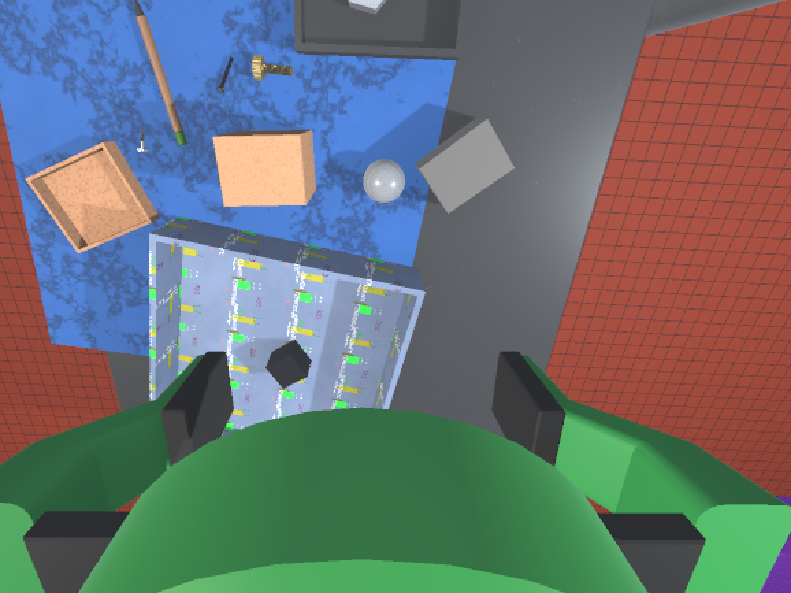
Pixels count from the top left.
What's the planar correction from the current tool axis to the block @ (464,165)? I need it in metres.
0.091 metres to the right, 0.054 metres up

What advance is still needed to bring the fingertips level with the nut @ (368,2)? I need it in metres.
Roughly 0.282 metres

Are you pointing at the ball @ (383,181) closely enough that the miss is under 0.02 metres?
No

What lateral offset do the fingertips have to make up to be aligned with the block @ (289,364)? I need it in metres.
0.082 metres to the left

